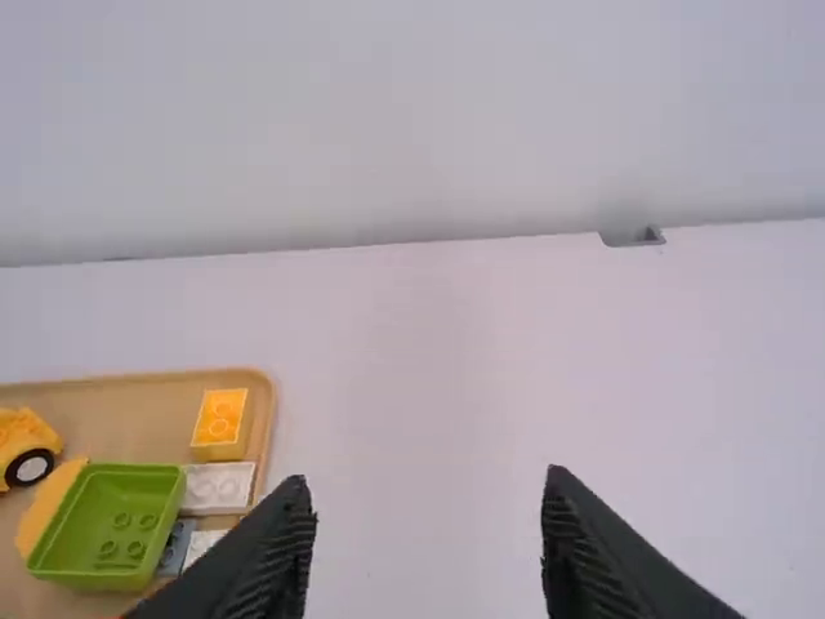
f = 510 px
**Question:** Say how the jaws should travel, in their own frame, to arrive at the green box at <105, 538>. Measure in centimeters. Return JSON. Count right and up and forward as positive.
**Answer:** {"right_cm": -18.9, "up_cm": -17.6, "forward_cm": 13.6}

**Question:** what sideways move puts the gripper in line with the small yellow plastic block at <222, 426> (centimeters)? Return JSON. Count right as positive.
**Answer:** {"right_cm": -14.2}

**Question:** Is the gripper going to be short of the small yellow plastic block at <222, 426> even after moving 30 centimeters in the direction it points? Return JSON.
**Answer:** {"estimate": false}

